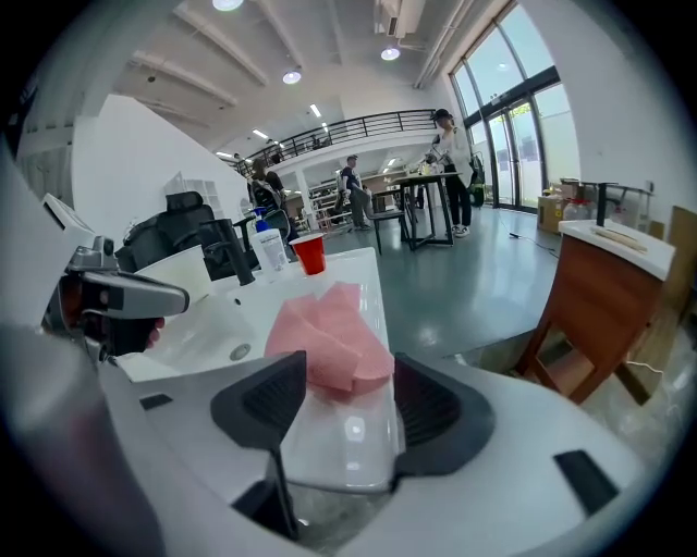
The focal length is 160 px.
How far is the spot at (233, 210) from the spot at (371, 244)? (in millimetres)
3153 millimetres

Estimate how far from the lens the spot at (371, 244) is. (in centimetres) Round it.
236 centimetres

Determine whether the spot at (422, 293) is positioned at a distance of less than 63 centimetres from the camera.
no

